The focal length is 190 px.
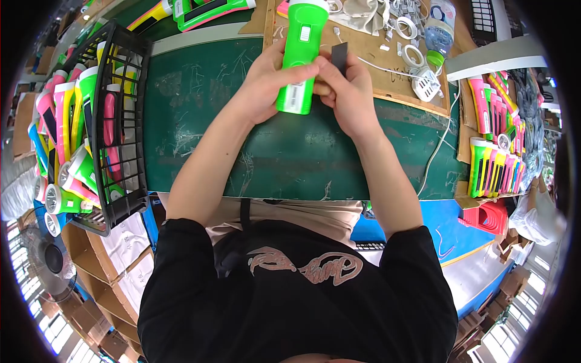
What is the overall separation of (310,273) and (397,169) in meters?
0.209

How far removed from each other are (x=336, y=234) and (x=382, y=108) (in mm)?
310

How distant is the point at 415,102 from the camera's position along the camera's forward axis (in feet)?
0.883

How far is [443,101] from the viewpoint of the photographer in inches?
10.98

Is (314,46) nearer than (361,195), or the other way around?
(314,46)

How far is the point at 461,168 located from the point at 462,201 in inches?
3.57

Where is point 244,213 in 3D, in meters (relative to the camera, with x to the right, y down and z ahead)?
(-0.105, 0.078, 0.442)

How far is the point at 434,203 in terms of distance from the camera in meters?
1.100

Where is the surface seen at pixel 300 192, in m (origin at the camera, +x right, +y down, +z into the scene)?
(0.025, 0.020, 0.329)

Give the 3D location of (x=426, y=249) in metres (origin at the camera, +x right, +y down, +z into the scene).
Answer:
(0.233, 0.113, 0.230)

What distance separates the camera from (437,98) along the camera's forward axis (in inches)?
11.20

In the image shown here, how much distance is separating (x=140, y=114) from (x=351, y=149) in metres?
0.419

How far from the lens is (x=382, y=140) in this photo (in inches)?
9.11

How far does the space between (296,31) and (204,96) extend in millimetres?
196

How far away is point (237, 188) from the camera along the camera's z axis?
12.72 inches

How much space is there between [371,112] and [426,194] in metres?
0.277

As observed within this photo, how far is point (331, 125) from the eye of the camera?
0.306 m

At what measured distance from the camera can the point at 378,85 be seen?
10.99 inches

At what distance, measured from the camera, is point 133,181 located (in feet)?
0.921
